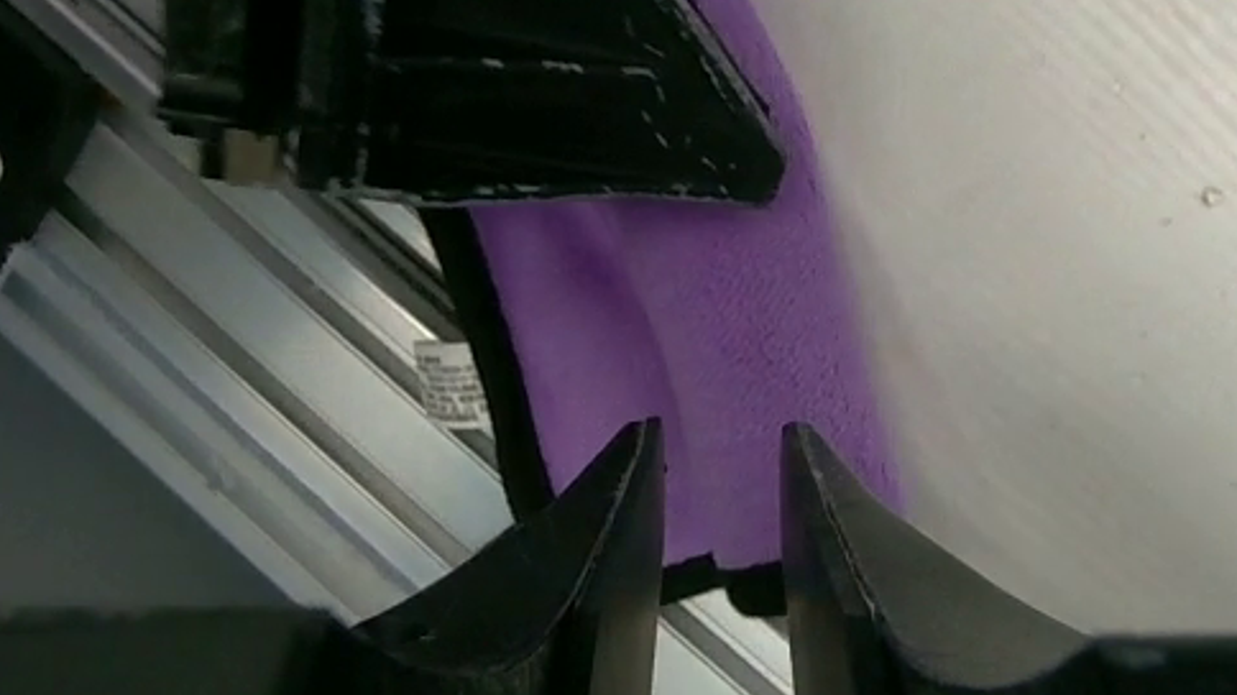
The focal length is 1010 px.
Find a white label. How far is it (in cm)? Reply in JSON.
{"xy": [448, 384], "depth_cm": 24.4}
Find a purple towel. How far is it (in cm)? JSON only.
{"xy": [699, 315], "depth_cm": 21.5}
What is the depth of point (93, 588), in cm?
28.9
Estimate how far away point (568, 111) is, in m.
0.171
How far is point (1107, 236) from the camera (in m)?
0.211
